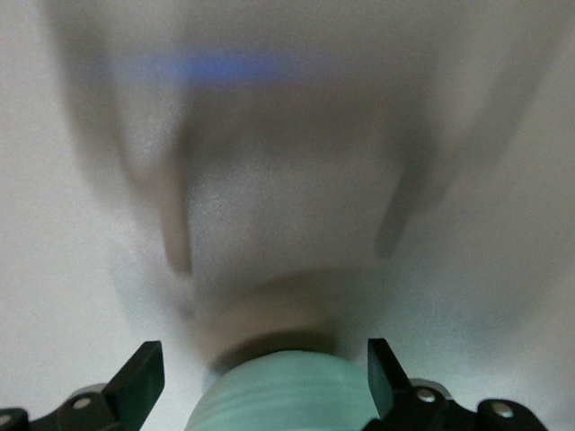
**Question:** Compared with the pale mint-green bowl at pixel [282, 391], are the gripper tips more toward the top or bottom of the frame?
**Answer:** Top.

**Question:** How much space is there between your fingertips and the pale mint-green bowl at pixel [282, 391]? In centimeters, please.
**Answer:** 2.4 cm.

